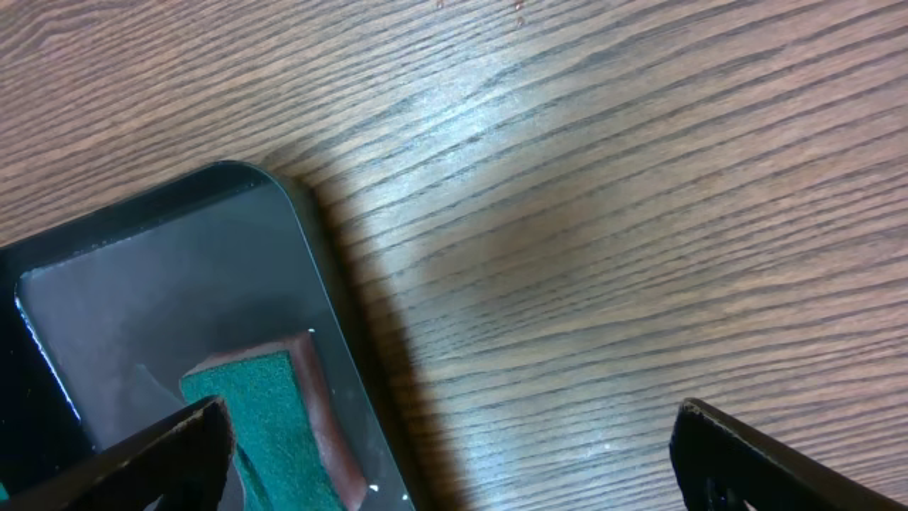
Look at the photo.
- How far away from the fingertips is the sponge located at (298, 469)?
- about 146mm
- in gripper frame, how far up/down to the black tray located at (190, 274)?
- down: 31mm
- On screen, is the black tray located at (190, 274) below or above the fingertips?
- above
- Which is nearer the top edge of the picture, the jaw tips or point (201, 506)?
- the jaw tips
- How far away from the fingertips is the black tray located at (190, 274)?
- about 182mm
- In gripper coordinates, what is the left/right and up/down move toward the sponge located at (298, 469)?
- left: 69mm, down: 104mm
